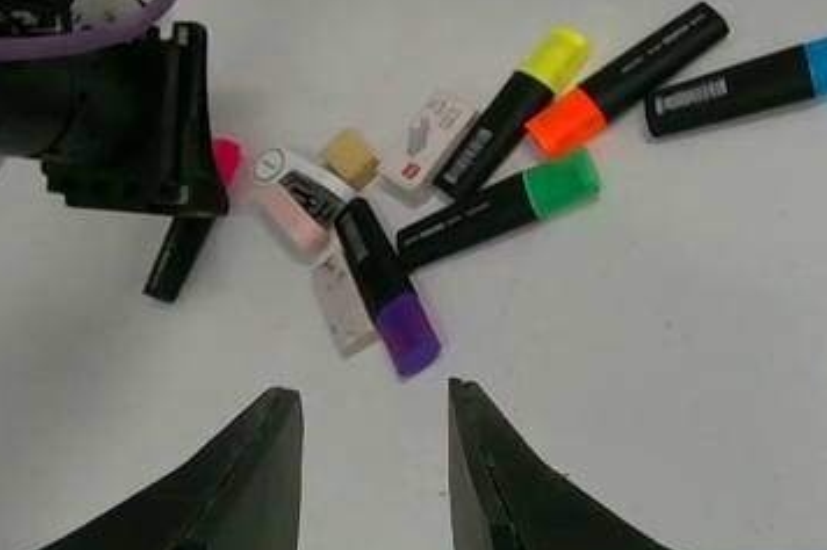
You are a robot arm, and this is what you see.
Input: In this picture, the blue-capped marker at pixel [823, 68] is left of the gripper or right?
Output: right
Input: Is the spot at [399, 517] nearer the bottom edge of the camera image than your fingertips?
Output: yes
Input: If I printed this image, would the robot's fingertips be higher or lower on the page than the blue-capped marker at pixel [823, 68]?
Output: lower
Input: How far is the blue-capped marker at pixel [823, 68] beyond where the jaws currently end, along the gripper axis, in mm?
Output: 242
